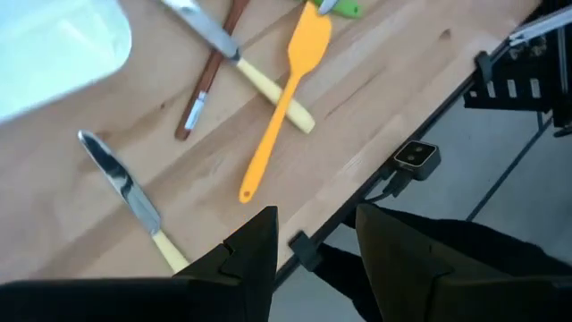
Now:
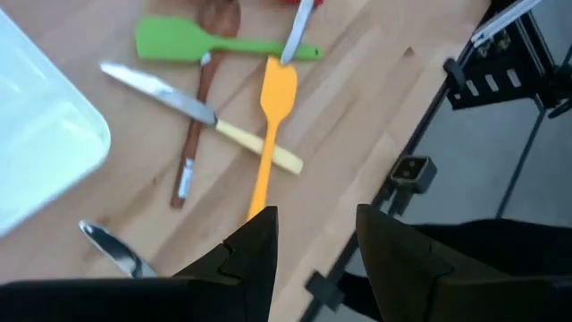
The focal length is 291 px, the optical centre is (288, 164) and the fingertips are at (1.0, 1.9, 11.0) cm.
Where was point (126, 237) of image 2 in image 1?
[124, 157]
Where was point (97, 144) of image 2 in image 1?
[110, 52]
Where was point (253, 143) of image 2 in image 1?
[270, 91]
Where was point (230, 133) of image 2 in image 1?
[249, 74]
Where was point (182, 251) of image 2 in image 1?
[178, 185]
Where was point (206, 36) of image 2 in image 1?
out of view
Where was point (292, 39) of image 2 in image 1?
out of view
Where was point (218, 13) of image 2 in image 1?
out of view
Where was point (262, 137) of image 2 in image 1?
[281, 86]
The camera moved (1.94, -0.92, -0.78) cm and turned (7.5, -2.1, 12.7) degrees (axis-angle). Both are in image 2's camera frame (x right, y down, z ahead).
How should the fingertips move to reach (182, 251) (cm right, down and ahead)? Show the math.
In image 1: (178, 185)
Lens distortion: small
With the camera's turn undone = (178, 185) rotated by (-7.5, 2.1, -12.7) degrees = (199, 246)
Parallax in x = 199 - 182 = 17 px
Pixels from centre = 199 - 288 = -89 px
Depth = (focal length · move right - pixels from centre · move ahead) / parallax = (291 · 1.94 - (-89) · (-0.78)) / 17 = (564.54 - 69.42) / 17 = 495.12 / 17 = 29.1 cm
Right of the camera ≈ -10.7 cm
Down from the camera ≈ 8.9 cm
From the fingertips = (right, down, depth) - fingertips = (-10.7, 8.9, 29.1) - (1.0, 1.9, 11.0) = (-11.7, 7.0, 18.1) cm
Between the fingers? no
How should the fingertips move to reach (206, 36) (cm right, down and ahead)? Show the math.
In image 1: out of view, so can't triangulate
Depth by eye ≈ 28.1 cm
Right of the camera ≈ -8.0 cm
Down from the camera ≈ -12.5 cm
From the fingertips = (right, down, depth) - fingertips = (-8.0, -12.5, 28.1) - (1.0, 1.9, 11.0) = (-9.0, -14.4, 17.1) cm
Between the fingers? no
